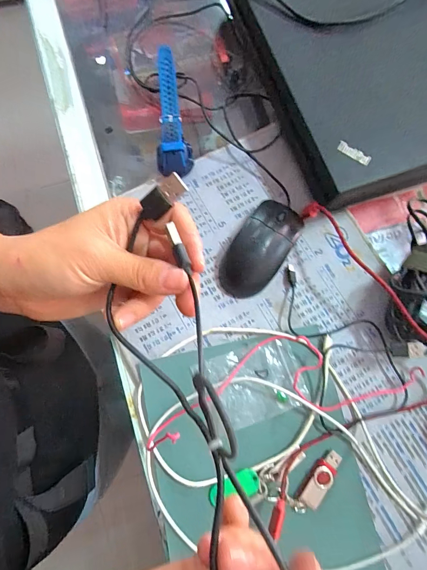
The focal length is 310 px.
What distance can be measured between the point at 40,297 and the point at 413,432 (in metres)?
0.350

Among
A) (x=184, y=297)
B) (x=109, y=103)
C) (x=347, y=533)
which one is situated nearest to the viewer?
(x=184, y=297)

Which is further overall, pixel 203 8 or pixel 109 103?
pixel 109 103

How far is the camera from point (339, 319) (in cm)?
32.9

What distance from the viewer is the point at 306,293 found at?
0.334m

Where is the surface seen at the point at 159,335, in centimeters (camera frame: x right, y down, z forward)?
(-5.6, 5.2, 32.1)

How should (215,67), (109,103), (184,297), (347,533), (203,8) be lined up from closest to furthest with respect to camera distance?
1. (184,297)
2. (347,533)
3. (203,8)
4. (215,67)
5. (109,103)

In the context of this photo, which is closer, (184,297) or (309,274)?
(184,297)

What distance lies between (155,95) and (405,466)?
565 millimetres

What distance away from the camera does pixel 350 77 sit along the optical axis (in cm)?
38.6

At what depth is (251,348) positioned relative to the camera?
0.314m

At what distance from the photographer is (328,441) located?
0.298 m

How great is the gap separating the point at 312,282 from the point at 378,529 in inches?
9.39

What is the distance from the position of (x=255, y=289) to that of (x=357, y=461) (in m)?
0.192

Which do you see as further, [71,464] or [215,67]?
[215,67]

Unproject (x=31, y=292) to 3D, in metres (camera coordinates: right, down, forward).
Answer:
(-0.097, 0.004, 0.165)

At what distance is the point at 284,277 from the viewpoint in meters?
0.337

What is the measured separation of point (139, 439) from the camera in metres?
0.304

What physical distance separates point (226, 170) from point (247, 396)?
251mm

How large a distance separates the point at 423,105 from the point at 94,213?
467 mm

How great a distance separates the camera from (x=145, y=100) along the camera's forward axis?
1.600 feet

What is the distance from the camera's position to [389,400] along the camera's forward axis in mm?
310

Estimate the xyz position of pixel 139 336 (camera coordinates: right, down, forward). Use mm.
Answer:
(-76, 52, 319)
